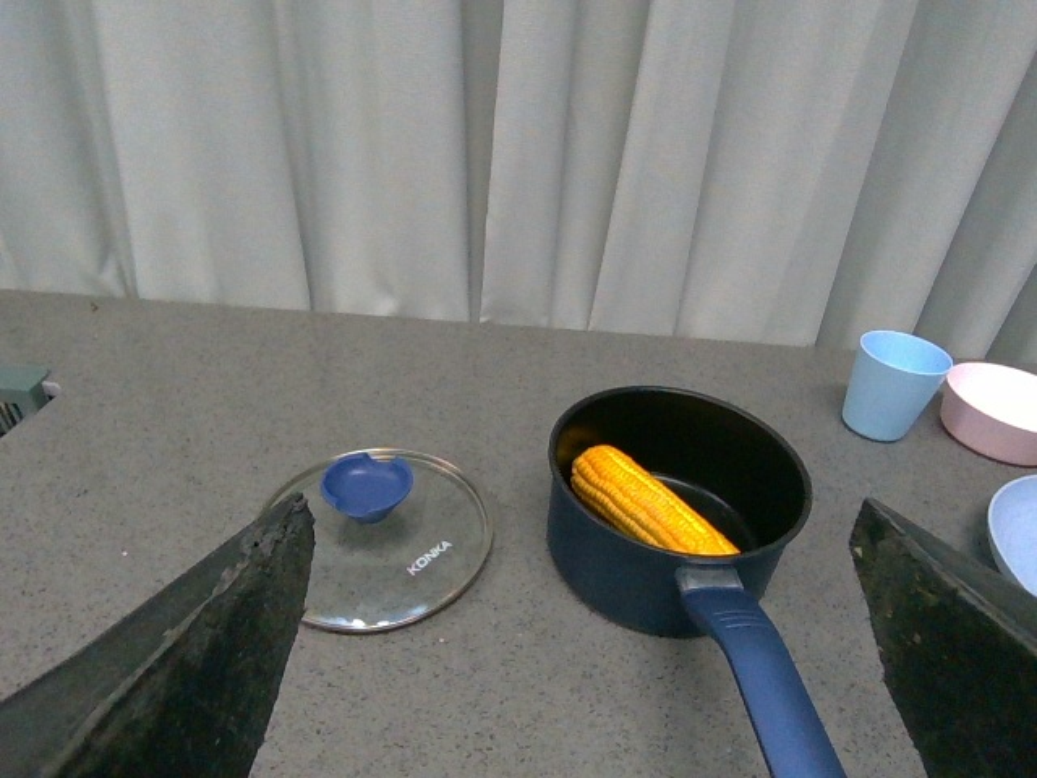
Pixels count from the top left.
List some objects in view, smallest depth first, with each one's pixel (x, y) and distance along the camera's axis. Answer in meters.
yellow corn cob: [619, 490]; 0.436 m
pot lid: [402, 534]; 0.465 m
black pot: [736, 470]; 0.483 m
white bowl: [1013, 509]; 0.502 m
light blue cup: [895, 375]; 0.558 m
white bowl: [990, 409]; 0.635 m

